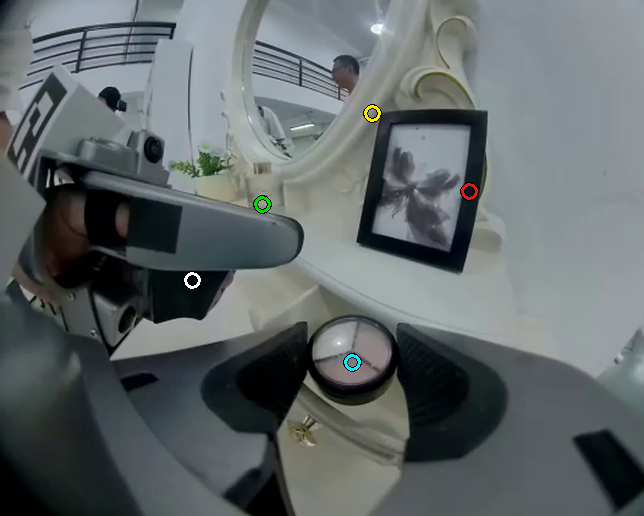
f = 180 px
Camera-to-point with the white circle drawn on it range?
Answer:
Around 10.7 cm
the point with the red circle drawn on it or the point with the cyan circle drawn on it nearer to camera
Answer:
The point with the cyan circle drawn on it
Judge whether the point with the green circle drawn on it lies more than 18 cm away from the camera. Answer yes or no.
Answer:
Yes
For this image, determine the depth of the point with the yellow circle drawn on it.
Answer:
Around 17.8 cm
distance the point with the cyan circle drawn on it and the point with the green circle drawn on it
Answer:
Around 28.6 cm
